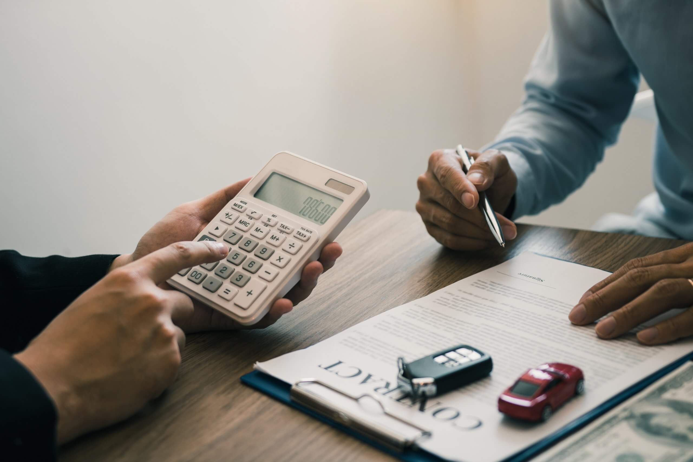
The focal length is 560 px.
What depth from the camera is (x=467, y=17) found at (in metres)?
2.03

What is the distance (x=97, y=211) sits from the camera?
1.19 metres

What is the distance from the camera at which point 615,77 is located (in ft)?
3.38

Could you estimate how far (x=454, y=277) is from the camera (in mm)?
699

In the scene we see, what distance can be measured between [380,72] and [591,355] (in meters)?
1.45

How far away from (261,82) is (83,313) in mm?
1097

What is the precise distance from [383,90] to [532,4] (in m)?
0.58

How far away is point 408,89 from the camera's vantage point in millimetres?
1891

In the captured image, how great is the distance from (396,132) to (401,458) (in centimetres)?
157

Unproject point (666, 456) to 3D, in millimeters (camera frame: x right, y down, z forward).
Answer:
(206, 145, 361)

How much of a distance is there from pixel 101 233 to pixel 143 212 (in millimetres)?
105

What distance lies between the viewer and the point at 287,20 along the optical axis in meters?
1.50

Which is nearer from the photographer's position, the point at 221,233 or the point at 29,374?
the point at 29,374

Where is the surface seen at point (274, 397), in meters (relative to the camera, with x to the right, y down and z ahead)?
(-0.06, 0.14, 0.47)

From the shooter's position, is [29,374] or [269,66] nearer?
[29,374]

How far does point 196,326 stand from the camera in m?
0.60

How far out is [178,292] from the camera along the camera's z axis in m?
0.56

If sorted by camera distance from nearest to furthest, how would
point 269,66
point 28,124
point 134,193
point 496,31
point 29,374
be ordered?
point 29,374 < point 28,124 < point 134,193 < point 269,66 < point 496,31

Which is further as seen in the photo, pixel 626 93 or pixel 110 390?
pixel 626 93

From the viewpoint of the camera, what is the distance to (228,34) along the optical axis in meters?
1.36

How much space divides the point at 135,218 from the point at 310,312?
0.77 metres

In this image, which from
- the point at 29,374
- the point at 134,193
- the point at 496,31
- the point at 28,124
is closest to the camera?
the point at 29,374

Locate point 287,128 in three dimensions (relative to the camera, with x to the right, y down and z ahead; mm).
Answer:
(-165, -285, 1561)
